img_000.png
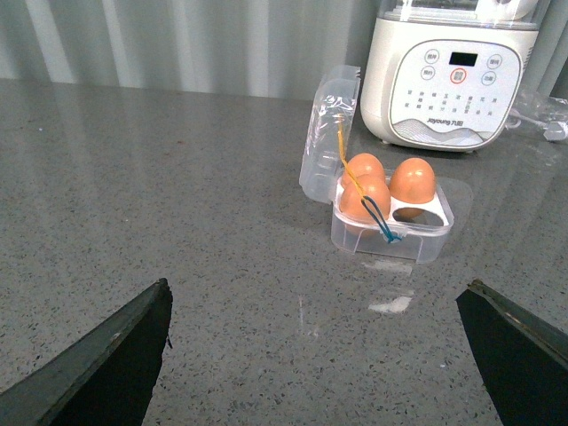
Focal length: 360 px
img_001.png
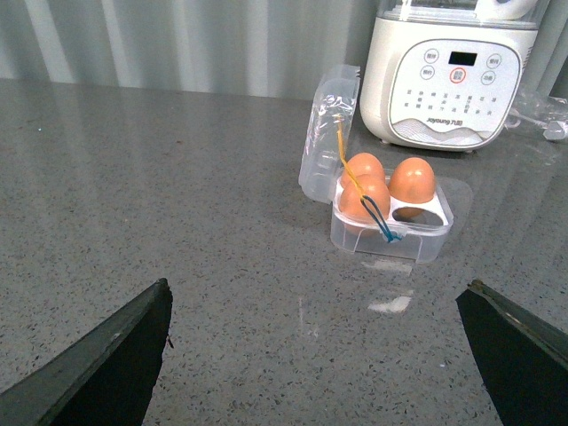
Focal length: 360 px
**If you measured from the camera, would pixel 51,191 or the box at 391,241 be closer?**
The box at 391,241

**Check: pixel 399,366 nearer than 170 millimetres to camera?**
No

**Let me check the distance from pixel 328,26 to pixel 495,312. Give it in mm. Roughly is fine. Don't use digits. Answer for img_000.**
Seven hundred nine millimetres

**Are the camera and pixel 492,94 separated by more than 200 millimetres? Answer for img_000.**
Yes

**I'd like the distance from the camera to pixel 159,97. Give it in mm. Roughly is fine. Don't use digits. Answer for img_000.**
Seven hundred six millimetres

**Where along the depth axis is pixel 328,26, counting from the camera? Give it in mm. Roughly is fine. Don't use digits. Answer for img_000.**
Six hundred seventy-six millimetres

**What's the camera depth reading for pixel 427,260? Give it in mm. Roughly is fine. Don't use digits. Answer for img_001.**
Three hundred three millimetres

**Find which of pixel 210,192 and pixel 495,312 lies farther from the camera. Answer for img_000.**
Pixel 210,192

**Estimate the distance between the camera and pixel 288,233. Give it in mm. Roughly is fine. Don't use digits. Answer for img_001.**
Three hundred twenty-nine millimetres

